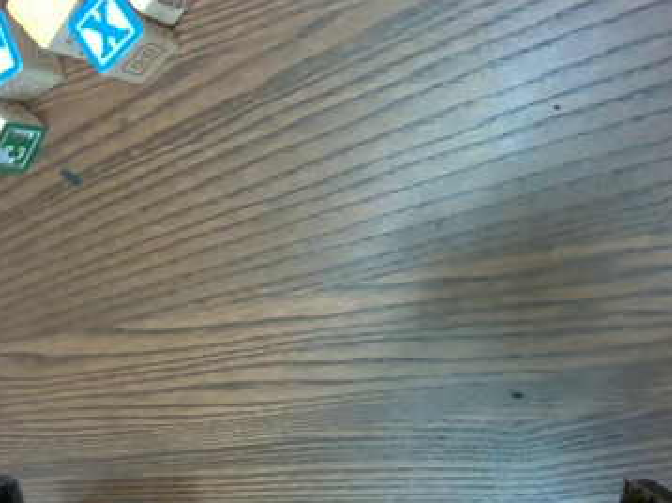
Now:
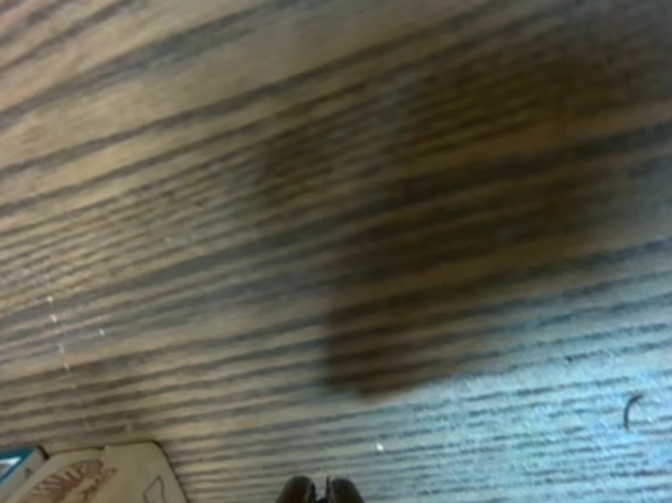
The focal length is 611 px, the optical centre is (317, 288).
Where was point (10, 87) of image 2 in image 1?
[177, 381]
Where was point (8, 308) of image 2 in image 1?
[152, 451]
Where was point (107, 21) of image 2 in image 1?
[215, 373]
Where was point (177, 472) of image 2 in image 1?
out of view
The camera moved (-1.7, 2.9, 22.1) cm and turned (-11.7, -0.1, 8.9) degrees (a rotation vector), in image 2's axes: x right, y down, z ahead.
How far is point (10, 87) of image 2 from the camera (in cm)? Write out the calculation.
Match in image 1: (177, 381)
Lens distortion: small
Without the rotation = (177, 381) rotated by (11.7, 0.1, -8.9) degrees = (186, 276)
Parallax in y = 276 − 87 = 189 px
Pixels from centre = 276 − 288 = -12 px
Depth = (focal length × move down − pixels from centre × move ahead) / parallax = (611 × 2.9 − (-12) × 22.1) / 189 = (1771.9 − (-265.2)) / 189 = 2037.1 / 189 = 10.8 cm
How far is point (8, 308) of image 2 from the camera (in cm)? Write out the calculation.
Match in image 1: (152, 451)
Lens distortion: small
Without the rotation = (152, 451) rotated by (11.7, 0.1, -8.9) degrees = (176, 345)
Parallax in x = 176 − 8 = 168 px
Pixels from centre = 176 − 317 = -141 px
Depth = (focal length × move right − pixels from centre × move ahead) / parallax = (611 × (-1.7) − (-141) × 22.1) / 168 = (-1038.7 − (-3116.1)) / 168 = 2077.4 / 168 = 12.4 cm
